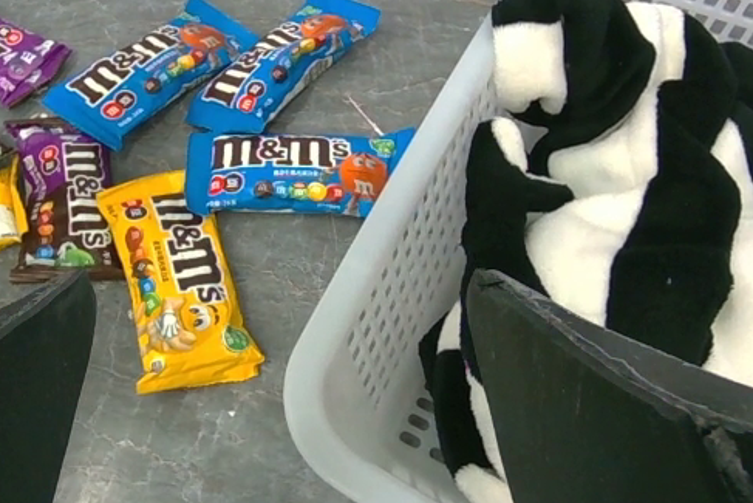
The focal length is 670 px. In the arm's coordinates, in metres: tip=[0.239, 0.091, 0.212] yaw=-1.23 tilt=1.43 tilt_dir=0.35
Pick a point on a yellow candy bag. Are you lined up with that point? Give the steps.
Yellow candy bag: pixel (200, 350)
Spot straight below the gripper: (294, 404)
Offset right in the picture ≈ -0.050 m
Offset up in the picture ≈ 0.048 m
Picture right, in the arm's axes = (cos(yaw), sin(yaw)) = (cos(-1.23), sin(-1.23)) = (0.334, -0.942)
Picture up, in the arm's axes = (-sin(yaw), cos(yaw)) = (0.942, 0.334)
Move = offset right × picture right + offset up × picture up = -0.050 × (0.334, -0.942) + 0.048 × (0.942, 0.334) = (0.029, 0.063) m
New position = tip + move = (0.239, 0.091) + (0.029, 0.063) = (0.268, 0.154) m
Distance to move = √(0.029² + 0.063²) = 0.069 m
Lined up (within 0.02 m)? 0.069 ≥ 0.02, so no
